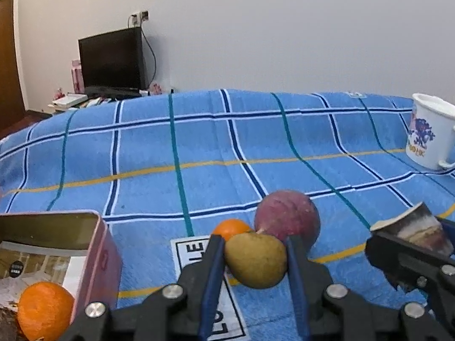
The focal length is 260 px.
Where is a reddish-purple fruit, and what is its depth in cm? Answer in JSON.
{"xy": [284, 213], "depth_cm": 17.8}
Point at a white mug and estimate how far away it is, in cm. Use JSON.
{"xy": [437, 121], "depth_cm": 29.4}
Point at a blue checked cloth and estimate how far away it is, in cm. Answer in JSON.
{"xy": [110, 160], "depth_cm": 28.1}
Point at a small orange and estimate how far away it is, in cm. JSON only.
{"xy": [230, 227], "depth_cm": 18.0}
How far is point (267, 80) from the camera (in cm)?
135.8
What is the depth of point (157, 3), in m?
1.329
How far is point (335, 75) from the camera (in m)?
1.204
